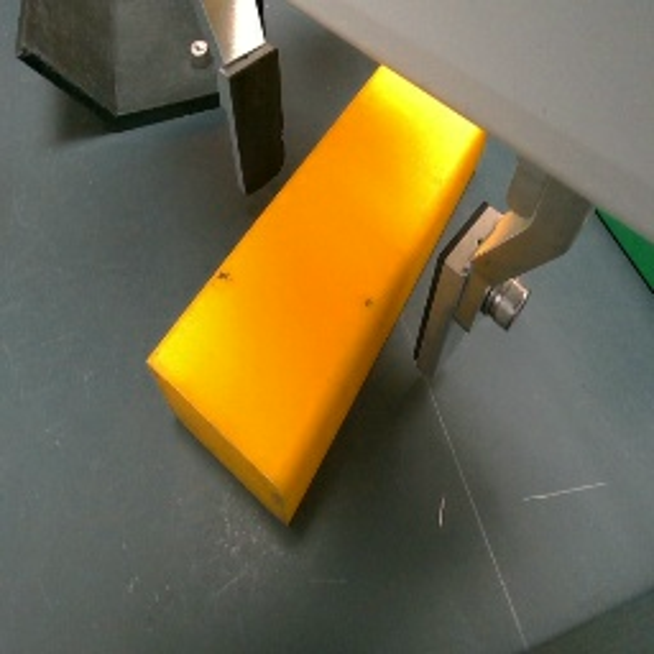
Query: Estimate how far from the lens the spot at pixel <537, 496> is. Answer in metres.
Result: Looks like 0.13 metres.
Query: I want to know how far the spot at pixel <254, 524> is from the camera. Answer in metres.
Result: Its depth is about 0.12 metres.
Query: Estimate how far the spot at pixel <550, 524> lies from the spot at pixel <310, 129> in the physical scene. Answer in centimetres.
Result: Looks like 16 centimetres.
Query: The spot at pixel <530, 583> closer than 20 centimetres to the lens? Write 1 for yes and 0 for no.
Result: 1
